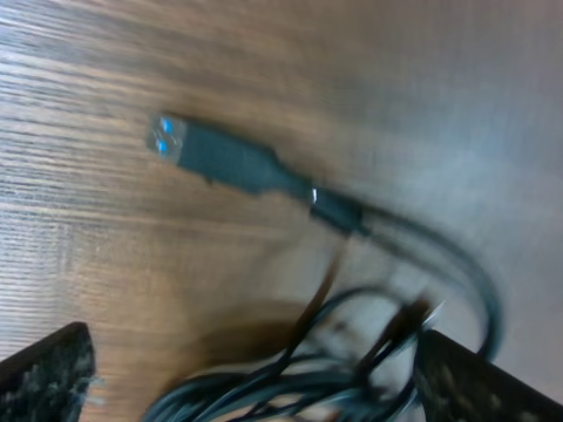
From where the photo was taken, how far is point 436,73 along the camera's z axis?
128mm

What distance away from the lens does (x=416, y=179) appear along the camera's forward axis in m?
0.143

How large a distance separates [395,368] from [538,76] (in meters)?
0.134

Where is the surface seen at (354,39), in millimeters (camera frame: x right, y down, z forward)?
(22, -52, 117)

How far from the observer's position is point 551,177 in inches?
6.16

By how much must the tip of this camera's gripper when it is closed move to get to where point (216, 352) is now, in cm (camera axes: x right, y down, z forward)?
(-2.0, 2.4, 5.9)

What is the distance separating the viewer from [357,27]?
4.56 inches

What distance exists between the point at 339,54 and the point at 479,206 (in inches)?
3.32

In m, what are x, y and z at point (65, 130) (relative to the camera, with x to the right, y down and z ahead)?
(-0.064, -0.024, 0.108)

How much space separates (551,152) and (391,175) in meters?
0.066

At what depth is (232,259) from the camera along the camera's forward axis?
0.453 feet

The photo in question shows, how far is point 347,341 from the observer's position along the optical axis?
16.8cm

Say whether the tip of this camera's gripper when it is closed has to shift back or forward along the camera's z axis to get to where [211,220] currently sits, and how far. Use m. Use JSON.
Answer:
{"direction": "forward", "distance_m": 0.035}

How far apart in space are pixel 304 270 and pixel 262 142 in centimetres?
5.3

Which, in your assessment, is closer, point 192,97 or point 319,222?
point 192,97

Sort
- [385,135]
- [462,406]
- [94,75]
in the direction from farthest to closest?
[385,135] > [94,75] > [462,406]

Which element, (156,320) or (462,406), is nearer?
(462,406)

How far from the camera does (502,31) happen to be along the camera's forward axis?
0.417ft

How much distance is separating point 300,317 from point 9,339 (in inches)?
4.29

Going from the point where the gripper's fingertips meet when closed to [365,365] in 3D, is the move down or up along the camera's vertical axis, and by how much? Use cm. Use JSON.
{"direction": "down", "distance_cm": 3.6}

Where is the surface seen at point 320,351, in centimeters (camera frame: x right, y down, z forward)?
(1.7, 6.1, 16.7)

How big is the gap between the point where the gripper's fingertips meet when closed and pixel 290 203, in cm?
5.5

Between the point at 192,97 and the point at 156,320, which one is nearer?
the point at 192,97

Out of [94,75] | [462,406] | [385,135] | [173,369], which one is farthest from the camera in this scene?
[173,369]

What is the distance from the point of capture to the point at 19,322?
12.9cm

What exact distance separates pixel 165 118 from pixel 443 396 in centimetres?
10.2

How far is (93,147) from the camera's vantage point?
11.1cm
